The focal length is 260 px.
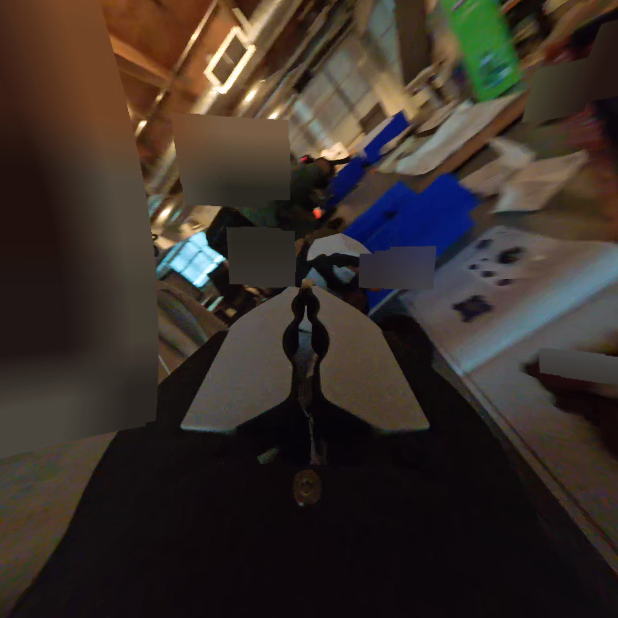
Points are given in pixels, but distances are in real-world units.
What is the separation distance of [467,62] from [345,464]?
934mm

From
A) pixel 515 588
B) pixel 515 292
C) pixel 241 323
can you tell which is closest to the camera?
pixel 515 588

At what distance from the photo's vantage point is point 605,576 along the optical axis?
13.4 cm

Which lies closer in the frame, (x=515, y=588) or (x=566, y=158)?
(x=515, y=588)

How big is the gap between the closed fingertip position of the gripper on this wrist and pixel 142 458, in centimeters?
10.3

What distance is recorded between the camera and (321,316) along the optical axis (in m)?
0.102

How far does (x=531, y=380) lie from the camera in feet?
0.718

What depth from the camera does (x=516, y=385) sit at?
8.84 inches

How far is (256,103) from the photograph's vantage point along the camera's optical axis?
483.7 cm

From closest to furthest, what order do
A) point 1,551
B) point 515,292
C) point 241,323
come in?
point 241,323 → point 1,551 → point 515,292

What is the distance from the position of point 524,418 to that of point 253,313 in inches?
9.15

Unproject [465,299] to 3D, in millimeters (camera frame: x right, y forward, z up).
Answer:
(202, 333, 12)

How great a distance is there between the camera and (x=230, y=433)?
6.3 centimetres

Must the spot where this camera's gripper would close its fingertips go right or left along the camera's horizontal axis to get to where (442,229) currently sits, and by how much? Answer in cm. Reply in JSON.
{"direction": "right", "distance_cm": 21.3}

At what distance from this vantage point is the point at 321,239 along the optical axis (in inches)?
9.76

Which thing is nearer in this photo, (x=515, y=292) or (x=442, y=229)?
(x=515, y=292)

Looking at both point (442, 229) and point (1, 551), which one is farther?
point (442, 229)

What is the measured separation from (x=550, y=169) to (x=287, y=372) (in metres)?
0.516

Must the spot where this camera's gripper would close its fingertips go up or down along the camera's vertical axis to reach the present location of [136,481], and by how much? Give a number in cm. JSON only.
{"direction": "down", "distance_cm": 4.6}

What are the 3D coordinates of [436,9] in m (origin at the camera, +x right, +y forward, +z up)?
(0.315, 0.642, 0.741)

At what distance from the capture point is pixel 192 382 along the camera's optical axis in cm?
7.5

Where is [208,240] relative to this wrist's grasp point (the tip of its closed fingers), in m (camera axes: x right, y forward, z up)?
(-0.094, 0.102, 0.054)

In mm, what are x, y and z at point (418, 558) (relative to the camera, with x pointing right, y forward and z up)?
(17, 41, -40)

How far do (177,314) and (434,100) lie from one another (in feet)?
4.419

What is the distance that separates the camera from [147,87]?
3.507 m

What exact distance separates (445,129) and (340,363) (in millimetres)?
899

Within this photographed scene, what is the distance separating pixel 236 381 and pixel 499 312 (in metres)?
0.310
